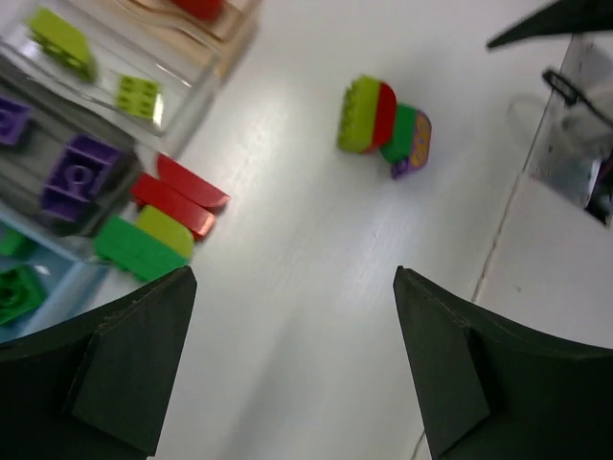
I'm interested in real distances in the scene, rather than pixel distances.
**Question:** How far is the spot at column 492, row 162 to the spot at column 559, row 346? Tell me briefly.
**Answer:** Approximately 38.0 cm.

**Question:** Measure how far the spot at column 385, row 225 and the spot at column 237, row 348 are from each other. Tell me briefly.
**Answer:** Estimated: 17.6 cm.

**Question:** With the spot at column 559, row 346 as zero, what's the depth of the spot at column 492, row 162? Answer in a sentence.
**Answer:** I'd say 33.5 cm.

**Question:** Under 56 cm from the camera, the spot at column 385, row 225? Return a boolean.
**Answer:** True

**Question:** Please report how much more distance separates the camera from the spot at column 518, row 248 than from the spot at column 220, row 138. Answer in a sentence.
**Answer:** The spot at column 518, row 248 is farther by 6.5 cm.

**Question:** Where along the depth axis is the spot at column 237, row 348, counting from the camera? Answer in a sentence.
**Answer:** It's 31.4 cm away.

**Question:** Next, the distance between the spot at column 260, row 206 and the spot at column 518, row 248. Tell me briefly.
**Answer:** Looks like 27.6 cm.

